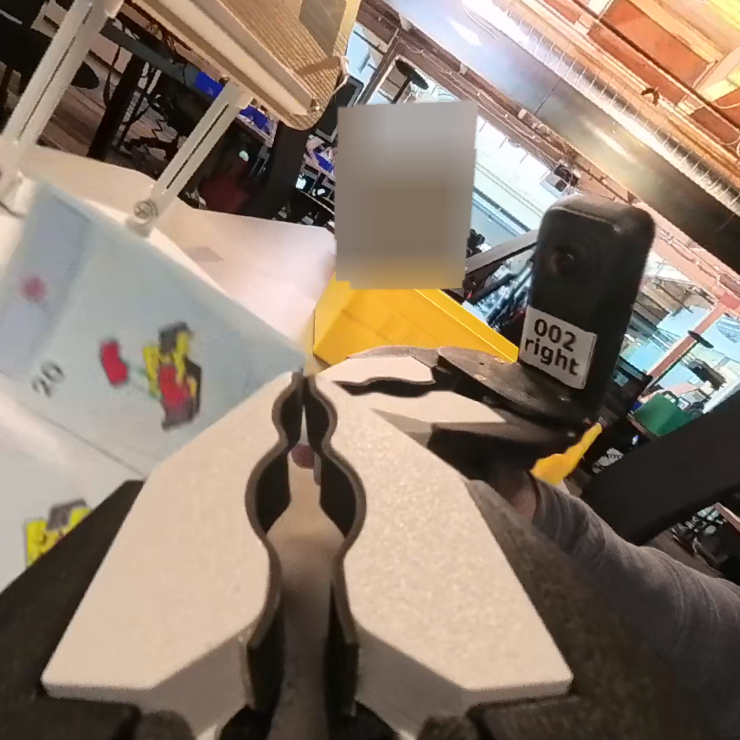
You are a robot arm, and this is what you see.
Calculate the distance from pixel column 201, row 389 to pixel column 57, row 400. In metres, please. About 0.067 metres
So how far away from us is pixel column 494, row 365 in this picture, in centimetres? About 28.8 centimetres
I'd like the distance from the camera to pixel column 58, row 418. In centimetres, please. About 19.4 centimetres
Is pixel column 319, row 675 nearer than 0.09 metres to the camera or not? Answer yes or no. No
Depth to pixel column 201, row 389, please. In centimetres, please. About 16.4 centimetres
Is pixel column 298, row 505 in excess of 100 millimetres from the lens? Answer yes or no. Yes
